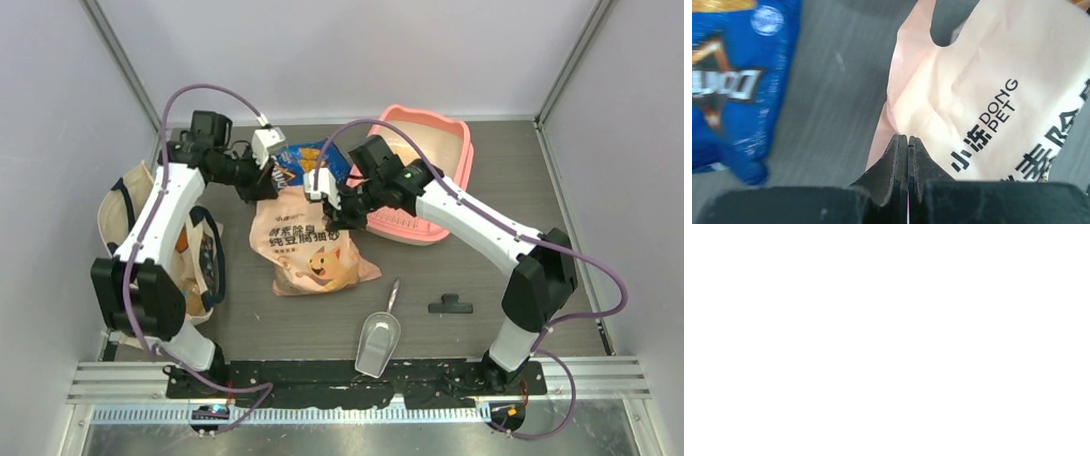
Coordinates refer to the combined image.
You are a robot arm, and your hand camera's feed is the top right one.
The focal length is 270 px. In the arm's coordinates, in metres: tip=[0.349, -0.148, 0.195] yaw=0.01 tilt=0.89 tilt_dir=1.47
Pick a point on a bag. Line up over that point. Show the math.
Bag: pixel (995, 94)
Spot straight below the gripper: (889, 123)
Offset right in the image: about 0.053 m
Offset up in the image: about 0.026 m
Image right, in the arm's axes = (cos(yaw), sin(yaw)) = (cos(0.01), sin(0.01)) = (1.000, 0.010)
Image up, in the arm's axes = (-sin(yaw), cos(yaw)) = (-0.010, 1.000)
Move = offset right * image right + offset up * image up = 0.053 * (1.000, 0.010) + 0.026 * (-0.010, 1.000) = (0.053, 0.027) m
Goal = tip + move = (0.349, -0.148) + (0.053, 0.027) = (0.402, -0.121) m
Length of the move = sqrt(0.053^2 + 0.027^2) = 0.059 m
Already lined up (within 0.02 m)? 0.059 >= 0.02, so no
